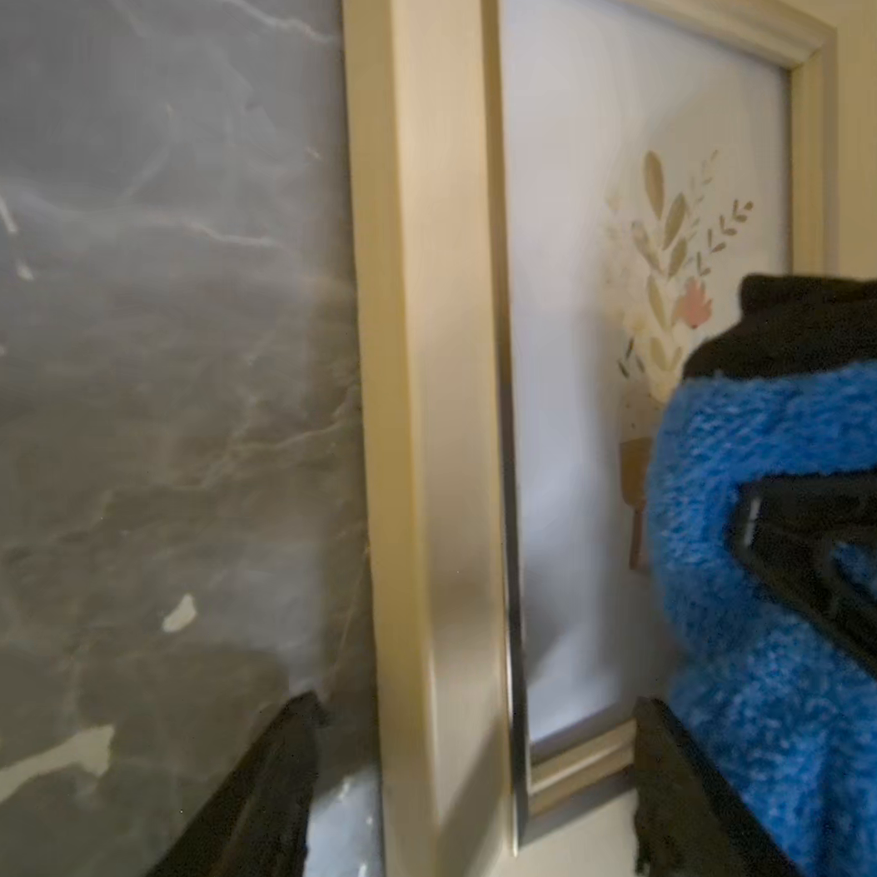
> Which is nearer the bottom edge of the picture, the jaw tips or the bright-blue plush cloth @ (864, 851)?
the bright-blue plush cloth @ (864, 851)
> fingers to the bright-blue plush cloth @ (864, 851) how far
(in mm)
56
